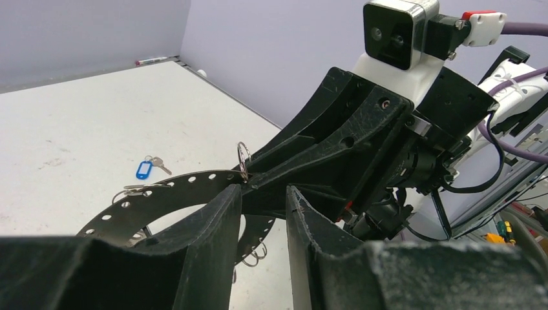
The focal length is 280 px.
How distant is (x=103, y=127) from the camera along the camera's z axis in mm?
571

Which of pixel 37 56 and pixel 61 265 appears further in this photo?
pixel 37 56

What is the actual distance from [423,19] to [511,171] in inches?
28.75

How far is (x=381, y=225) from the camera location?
523mm

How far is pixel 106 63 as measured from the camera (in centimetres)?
75.3

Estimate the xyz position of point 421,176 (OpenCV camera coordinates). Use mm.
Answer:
(140, 17, 261)

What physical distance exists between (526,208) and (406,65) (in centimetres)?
142.2

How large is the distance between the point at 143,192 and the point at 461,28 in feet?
0.66

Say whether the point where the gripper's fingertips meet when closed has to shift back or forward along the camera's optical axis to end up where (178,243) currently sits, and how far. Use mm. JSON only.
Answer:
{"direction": "back", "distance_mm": 78}

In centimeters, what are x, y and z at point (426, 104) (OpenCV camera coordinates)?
(13.0, -4.6, 23.4)

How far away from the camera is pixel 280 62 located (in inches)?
32.88

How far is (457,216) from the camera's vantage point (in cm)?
77.8

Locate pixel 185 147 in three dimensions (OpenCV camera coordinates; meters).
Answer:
(-0.194, -0.024, 0.622)

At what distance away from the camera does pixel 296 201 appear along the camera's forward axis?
11.5cm

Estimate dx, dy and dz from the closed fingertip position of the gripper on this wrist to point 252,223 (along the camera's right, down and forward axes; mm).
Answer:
(-8, 28, 45)

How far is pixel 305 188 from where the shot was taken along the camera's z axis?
6.95 inches

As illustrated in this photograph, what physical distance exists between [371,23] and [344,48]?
1.984ft

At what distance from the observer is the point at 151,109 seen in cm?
67.6

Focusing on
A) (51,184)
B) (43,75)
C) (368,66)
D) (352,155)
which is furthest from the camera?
(43,75)

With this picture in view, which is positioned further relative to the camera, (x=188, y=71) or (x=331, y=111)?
(x=188, y=71)

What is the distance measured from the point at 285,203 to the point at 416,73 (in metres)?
0.12

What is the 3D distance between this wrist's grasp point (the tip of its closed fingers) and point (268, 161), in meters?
0.03

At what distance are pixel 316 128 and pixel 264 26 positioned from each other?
0.72 meters

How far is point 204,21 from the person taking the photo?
2.916ft

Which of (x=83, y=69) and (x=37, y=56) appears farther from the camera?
(x=83, y=69)

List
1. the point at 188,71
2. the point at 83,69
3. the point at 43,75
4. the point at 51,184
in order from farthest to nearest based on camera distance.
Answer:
the point at 188,71, the point at 83,69, the point at 43,75, the point at 51,184

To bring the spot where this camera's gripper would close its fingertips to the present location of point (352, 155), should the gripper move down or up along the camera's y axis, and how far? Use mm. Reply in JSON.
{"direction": "up", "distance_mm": 19}
